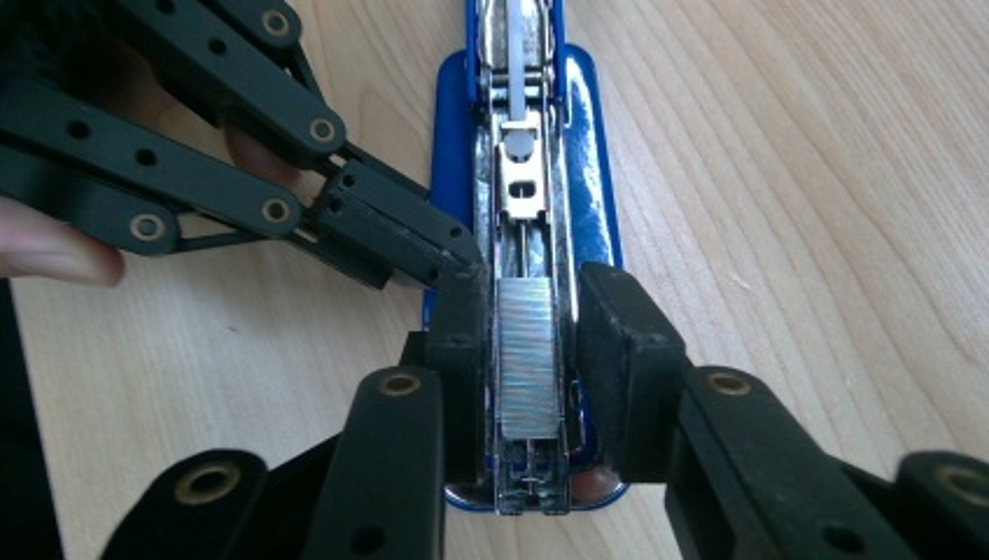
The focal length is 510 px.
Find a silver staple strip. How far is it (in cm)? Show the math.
Location: (525, 351)
Edges: (528, 278), (528, 437)
Size in pixels = 437 - 278 = 159 px
True size: about 3.0 cm
Depth = focal length * true size / size in pixels = 510 * 3.0 / 159 = 9.6 cm
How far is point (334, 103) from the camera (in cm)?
16.6
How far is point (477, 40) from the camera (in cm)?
13.2
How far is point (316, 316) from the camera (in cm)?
15.2
